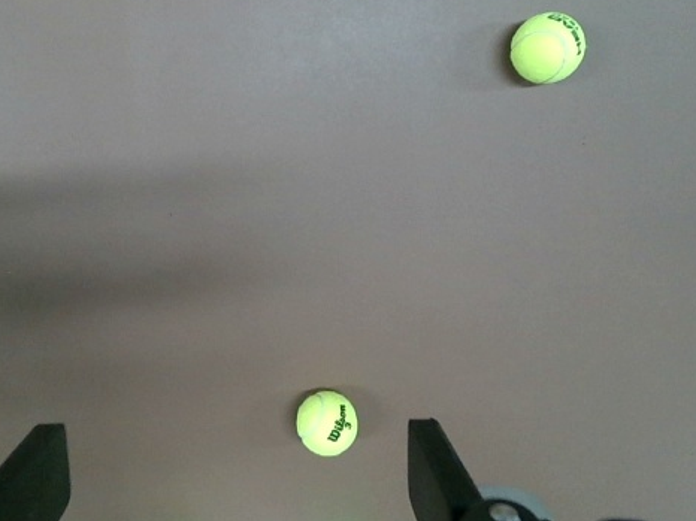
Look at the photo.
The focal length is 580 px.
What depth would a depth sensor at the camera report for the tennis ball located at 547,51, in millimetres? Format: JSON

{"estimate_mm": 528}

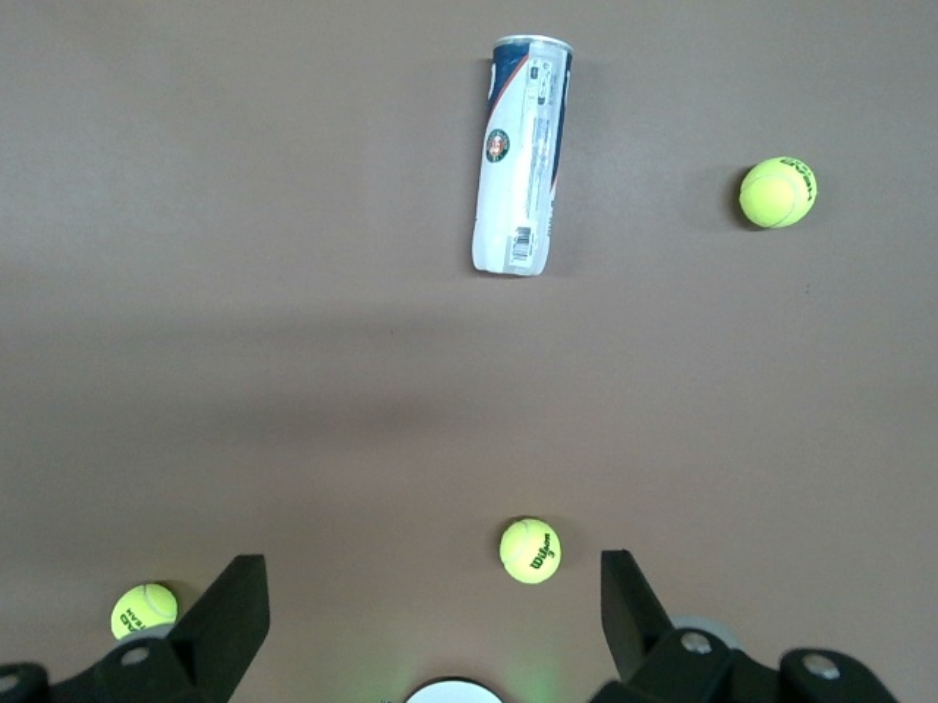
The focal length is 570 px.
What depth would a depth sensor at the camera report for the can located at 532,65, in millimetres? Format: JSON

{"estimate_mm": 494}

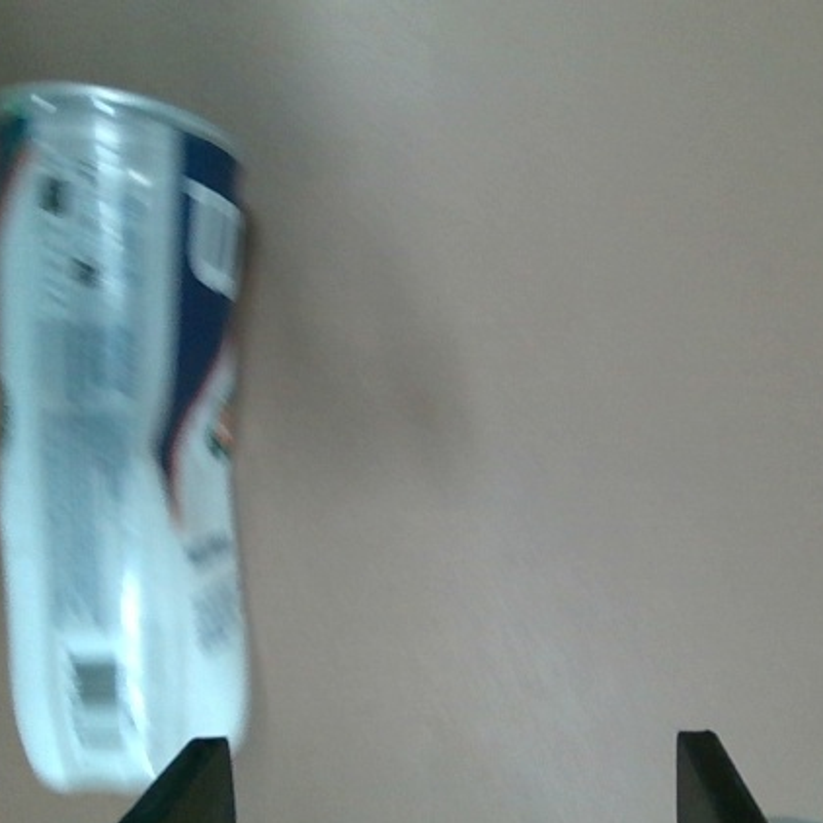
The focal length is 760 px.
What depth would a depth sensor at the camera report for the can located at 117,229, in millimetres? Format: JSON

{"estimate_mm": 220}

